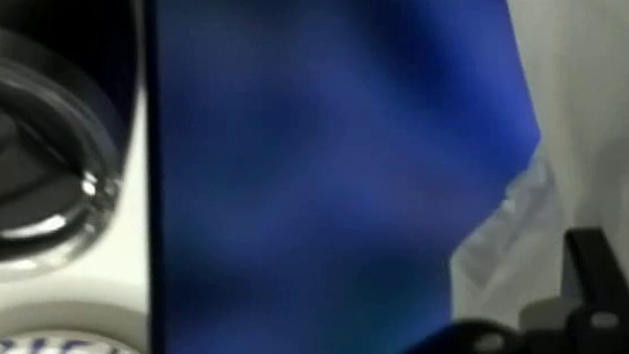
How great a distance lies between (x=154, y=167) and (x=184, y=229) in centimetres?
2.2

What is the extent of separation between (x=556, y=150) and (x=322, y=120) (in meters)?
0.09

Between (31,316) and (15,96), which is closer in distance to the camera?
(15,96)

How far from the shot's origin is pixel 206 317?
8.53 inches

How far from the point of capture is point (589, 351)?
114 millimetres

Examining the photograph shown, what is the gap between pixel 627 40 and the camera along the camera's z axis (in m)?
0.16

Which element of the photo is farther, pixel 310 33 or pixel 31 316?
pixel 31 316

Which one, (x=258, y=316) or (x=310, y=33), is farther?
(x=310, y=33)

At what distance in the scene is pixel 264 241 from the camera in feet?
0.74

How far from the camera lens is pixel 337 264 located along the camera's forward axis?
219mm

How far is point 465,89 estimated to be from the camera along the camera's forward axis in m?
0.24

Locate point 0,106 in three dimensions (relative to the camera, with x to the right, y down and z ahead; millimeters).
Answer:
(-74, -17, 214)

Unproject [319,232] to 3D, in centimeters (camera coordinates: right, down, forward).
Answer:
(0.2, 1.5, 22.3)

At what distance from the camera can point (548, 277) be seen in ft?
0.54

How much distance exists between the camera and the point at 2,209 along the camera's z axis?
232 mm

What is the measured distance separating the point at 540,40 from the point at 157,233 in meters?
0.12

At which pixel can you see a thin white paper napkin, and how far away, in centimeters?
(586, 27), 16.4 centimeters

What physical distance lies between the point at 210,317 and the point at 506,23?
121mm
